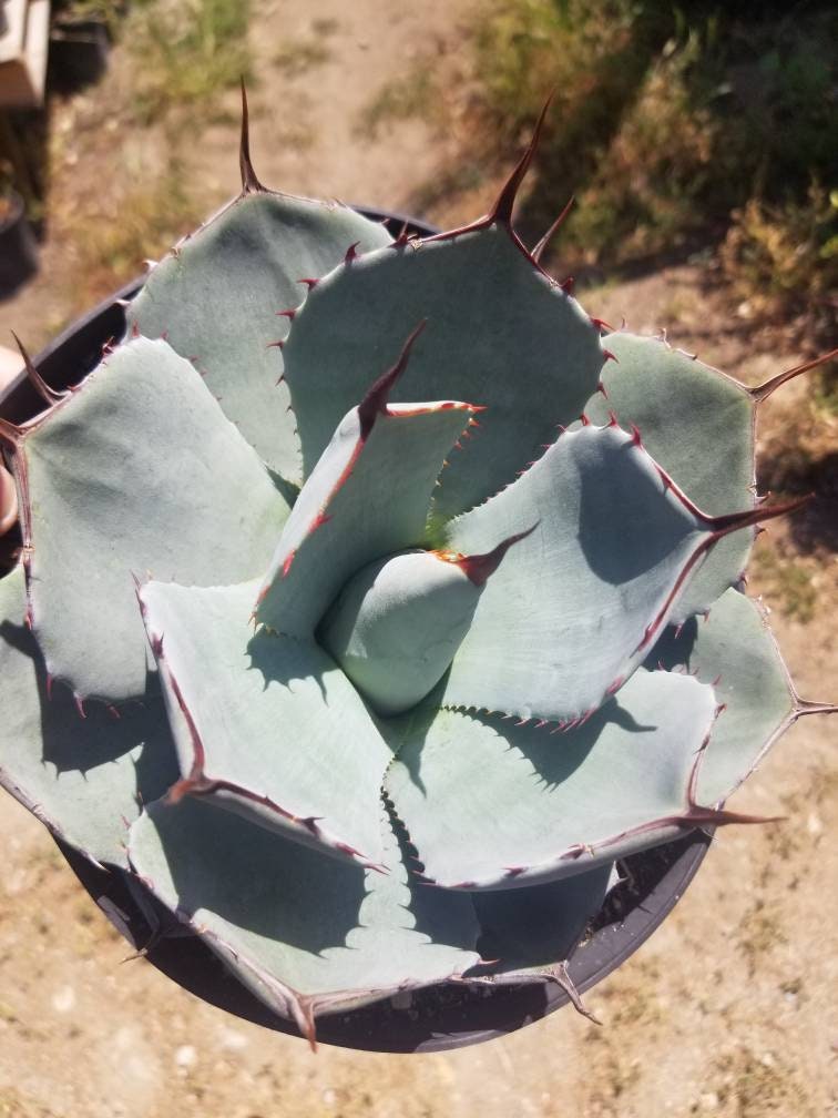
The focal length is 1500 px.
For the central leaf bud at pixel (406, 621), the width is 4.9 centimeters.
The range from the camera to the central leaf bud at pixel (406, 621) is 55.9 centimeters.
